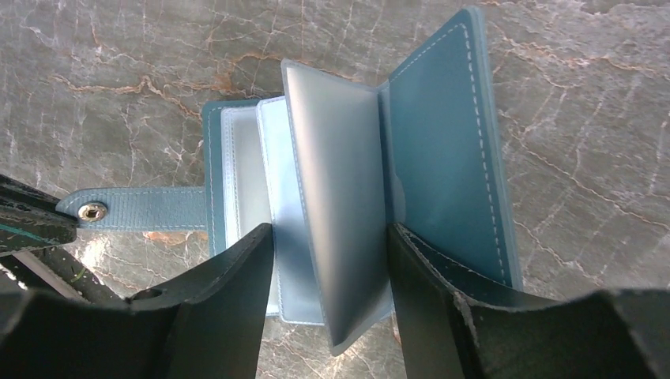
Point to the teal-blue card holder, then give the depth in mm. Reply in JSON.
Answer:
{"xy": [442, 142], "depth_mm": 112}

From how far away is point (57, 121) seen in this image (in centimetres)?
19.6

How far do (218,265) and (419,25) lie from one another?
136 millimetres

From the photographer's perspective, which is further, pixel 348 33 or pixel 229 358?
pixel 348 33

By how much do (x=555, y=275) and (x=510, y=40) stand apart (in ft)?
0.35

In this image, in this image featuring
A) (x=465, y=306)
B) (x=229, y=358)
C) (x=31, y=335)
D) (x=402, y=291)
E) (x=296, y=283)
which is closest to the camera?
(x=31, y=335)

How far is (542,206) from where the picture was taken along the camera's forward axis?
0.496ft

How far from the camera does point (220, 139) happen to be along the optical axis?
0.541ft

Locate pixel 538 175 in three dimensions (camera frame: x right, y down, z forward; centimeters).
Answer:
(9.1, -0.7, 15.1)

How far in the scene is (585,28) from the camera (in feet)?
0.47

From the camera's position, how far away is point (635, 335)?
0.104 ft

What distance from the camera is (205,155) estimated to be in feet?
0.54

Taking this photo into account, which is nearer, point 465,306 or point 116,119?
point 465,306

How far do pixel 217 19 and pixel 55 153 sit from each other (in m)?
0.12

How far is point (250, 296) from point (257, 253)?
15 mm

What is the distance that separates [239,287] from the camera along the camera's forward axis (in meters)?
0.09

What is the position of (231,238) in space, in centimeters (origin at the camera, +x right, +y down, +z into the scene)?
(-4.8, 2.3, 16.1)

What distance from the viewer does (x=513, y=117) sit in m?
0.15
